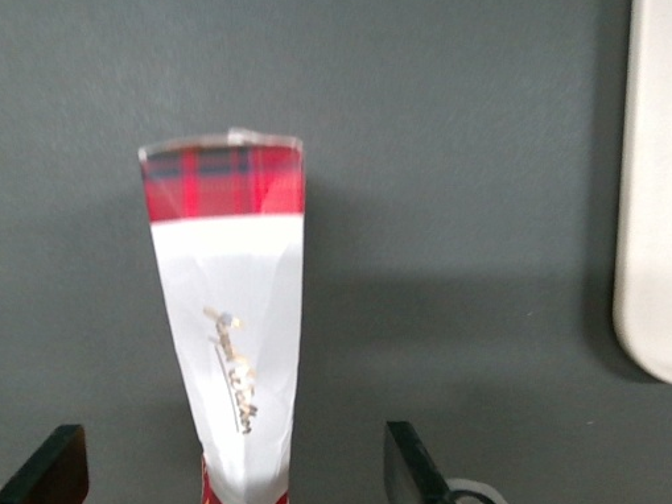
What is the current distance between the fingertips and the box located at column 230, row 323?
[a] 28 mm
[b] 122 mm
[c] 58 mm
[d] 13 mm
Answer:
[c]
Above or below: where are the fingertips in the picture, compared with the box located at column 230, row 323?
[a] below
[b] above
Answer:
[a]
